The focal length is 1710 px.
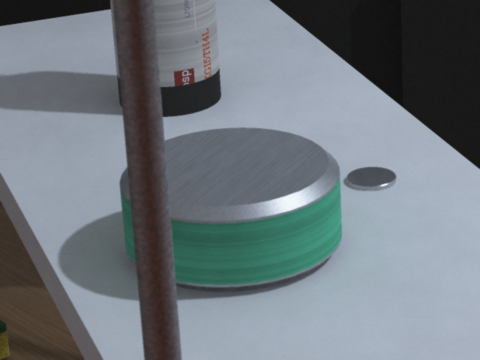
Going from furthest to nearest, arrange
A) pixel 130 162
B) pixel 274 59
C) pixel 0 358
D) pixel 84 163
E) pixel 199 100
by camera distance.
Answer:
pixel 0 358 → pixel 274 59 → pixel 199 100 → pixel 84 163 → pixel 130 162

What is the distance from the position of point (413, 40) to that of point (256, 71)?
0.844ft

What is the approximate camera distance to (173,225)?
62.7cm

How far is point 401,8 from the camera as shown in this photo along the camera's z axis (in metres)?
1.08

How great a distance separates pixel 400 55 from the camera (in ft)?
3.68

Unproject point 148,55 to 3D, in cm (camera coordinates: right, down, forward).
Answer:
(-2.5, -3.4, 46.0)

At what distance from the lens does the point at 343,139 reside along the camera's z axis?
0.77m

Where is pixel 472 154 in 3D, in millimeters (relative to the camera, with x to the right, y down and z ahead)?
(152, -16, 1118)

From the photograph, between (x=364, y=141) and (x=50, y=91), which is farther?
(x=50, y=91)

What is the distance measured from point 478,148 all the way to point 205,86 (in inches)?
13.93

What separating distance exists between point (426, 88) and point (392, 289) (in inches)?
19.09

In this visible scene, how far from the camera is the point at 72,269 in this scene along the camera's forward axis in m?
0.66

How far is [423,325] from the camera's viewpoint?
0.60 metres

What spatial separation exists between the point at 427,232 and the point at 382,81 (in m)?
0.47

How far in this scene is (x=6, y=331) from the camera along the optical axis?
1231mm

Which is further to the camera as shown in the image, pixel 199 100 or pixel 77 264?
pixel 199 100

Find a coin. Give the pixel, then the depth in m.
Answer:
(371,178), 0.720 m

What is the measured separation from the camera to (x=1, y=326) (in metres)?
1.18
